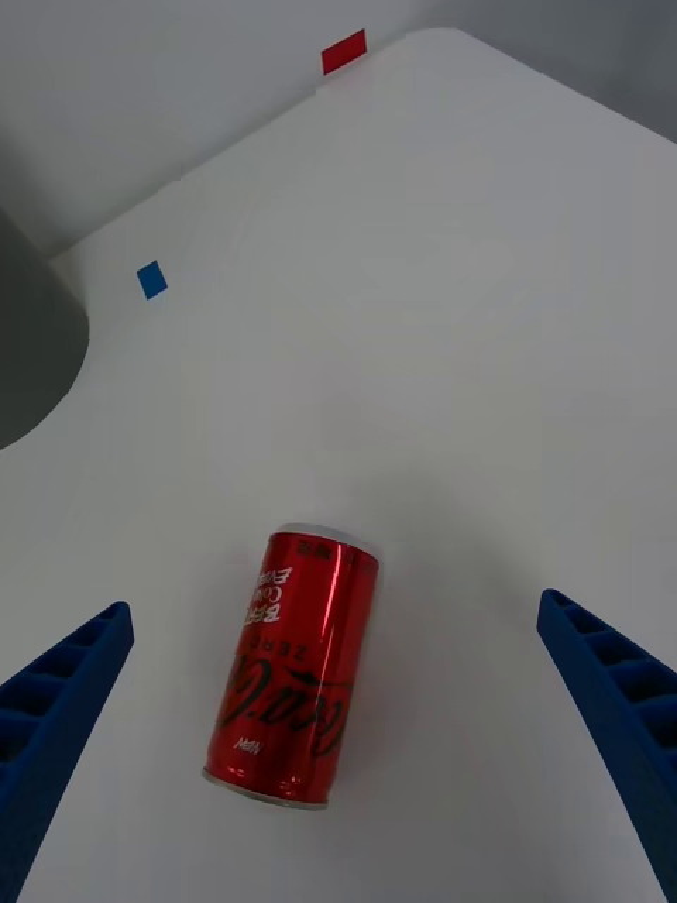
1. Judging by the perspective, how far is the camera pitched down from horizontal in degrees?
about 58 deg
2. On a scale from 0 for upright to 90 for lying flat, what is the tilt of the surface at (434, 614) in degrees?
about 90 deg
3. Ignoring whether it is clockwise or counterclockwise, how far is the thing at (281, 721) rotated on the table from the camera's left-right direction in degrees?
about 83 deg
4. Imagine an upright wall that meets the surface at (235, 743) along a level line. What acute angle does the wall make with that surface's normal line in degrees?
about 11 deg
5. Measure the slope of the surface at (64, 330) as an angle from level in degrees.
about 86 deg
